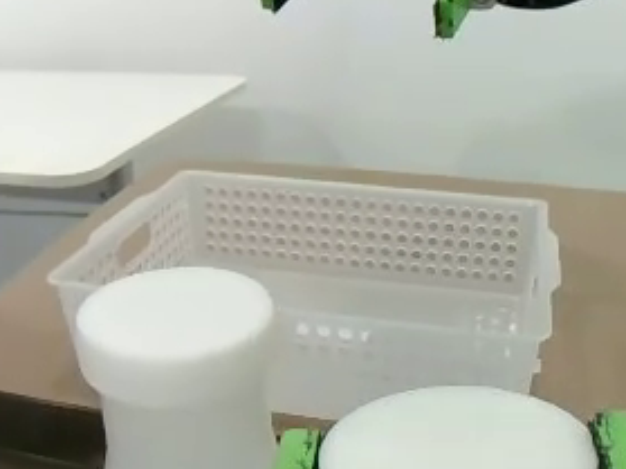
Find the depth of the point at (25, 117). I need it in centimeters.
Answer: 113.7 centimeters
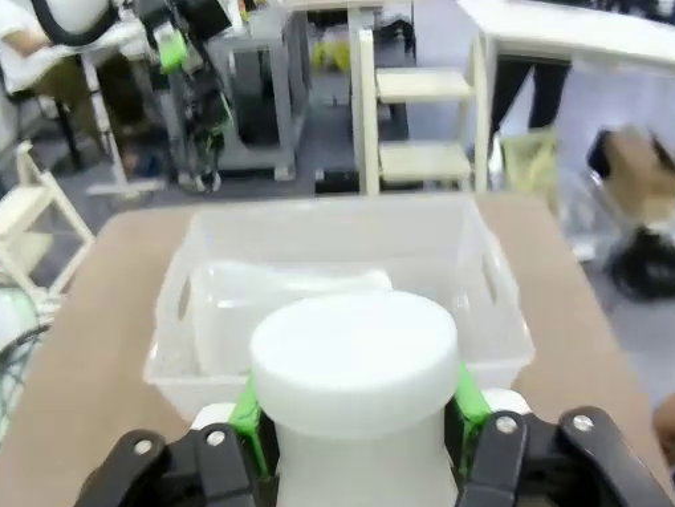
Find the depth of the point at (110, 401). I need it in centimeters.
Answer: 39.7 centimeters
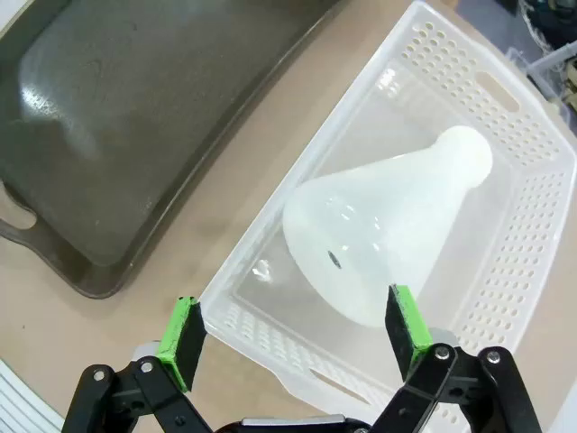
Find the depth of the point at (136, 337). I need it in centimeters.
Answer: 23.0 centimeters
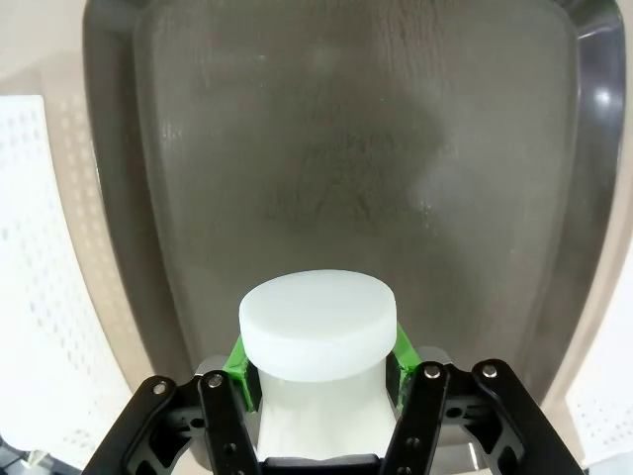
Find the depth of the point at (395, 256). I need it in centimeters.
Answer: 20.0 centimeters
